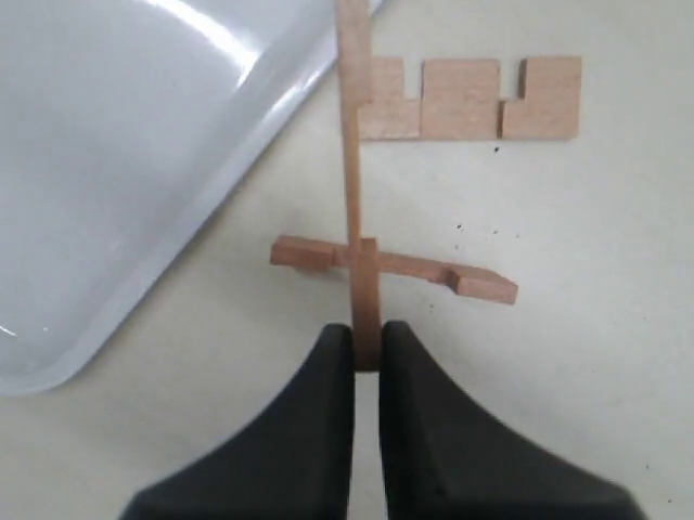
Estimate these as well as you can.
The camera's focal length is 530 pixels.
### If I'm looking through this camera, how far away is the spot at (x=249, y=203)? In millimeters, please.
180 mm

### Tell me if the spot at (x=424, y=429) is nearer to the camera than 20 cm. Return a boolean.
True

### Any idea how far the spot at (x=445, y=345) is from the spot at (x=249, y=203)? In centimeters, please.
8.4 cm

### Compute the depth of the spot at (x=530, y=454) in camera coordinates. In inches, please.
2.6 in

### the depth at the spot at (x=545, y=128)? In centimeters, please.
17.5 cm

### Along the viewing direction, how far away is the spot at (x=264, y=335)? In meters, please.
0.186 m

